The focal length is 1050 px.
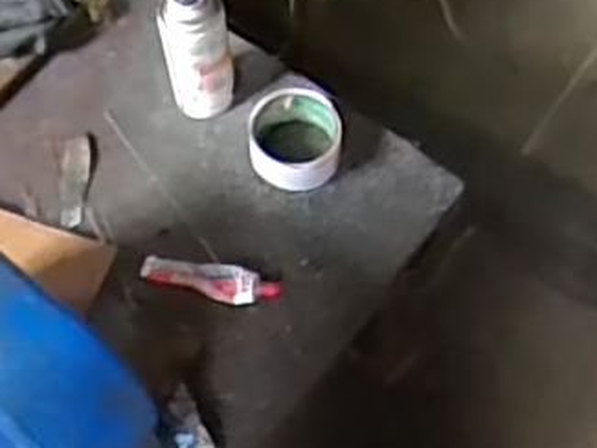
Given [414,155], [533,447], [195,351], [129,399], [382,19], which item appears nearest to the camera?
[129,399]

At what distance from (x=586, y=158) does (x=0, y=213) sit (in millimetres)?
854

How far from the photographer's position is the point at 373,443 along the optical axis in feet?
4.393

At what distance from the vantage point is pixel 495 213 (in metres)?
1.530

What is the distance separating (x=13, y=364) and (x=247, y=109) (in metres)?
0.441

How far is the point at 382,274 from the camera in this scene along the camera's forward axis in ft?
3.065

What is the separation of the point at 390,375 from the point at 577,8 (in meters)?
0.614

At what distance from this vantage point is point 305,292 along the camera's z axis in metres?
0.924

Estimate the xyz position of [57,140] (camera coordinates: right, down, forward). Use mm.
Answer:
(-238, -83, 1032)

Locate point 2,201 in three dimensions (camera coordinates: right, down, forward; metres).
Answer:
(-0.281, -0.022, 0.989)

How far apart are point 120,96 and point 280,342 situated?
322 mm

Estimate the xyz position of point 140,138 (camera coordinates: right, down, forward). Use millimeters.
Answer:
(-155, -84, 1027)

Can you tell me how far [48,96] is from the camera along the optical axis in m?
1.060

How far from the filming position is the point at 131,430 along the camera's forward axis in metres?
0.699

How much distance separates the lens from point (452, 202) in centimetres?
95.9

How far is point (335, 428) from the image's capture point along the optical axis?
53.09 inches

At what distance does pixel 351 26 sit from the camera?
1.755m

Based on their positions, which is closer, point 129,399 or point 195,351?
point 129,399

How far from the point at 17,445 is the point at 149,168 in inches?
16.27

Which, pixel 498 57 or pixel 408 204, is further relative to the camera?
pixel 498 57

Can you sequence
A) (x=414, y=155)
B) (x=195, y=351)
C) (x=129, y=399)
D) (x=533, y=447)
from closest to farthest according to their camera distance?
(x=129, y=399), (x=195, y=351), (x=414, y=155), (x=533, y=447)

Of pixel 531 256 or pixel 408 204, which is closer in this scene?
pixel 408 204

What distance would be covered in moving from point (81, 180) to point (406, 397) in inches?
21.66
